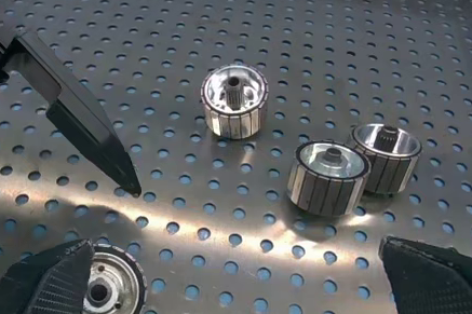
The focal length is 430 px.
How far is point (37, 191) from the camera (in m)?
0.219
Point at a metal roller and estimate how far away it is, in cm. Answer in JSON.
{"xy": [328, 174], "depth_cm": 20.2}
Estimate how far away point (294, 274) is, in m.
0.200
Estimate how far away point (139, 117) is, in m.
0.254
